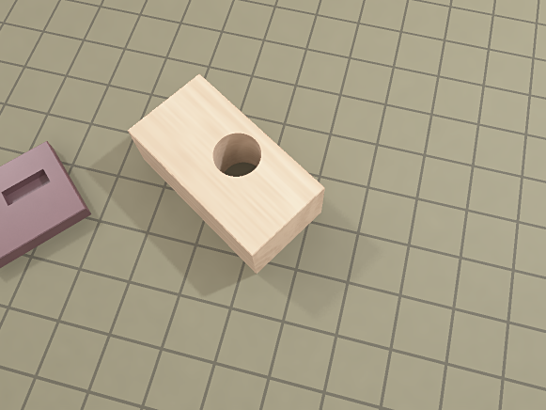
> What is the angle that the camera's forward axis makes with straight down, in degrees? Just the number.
21
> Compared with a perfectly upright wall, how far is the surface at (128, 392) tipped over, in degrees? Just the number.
90
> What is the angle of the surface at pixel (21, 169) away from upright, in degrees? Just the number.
90
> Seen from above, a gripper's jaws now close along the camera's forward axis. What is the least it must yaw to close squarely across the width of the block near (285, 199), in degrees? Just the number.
46
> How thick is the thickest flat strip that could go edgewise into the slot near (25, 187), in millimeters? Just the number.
11
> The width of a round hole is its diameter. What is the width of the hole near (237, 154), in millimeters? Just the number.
27
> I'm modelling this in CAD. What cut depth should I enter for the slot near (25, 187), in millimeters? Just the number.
6
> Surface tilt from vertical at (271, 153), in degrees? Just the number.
90
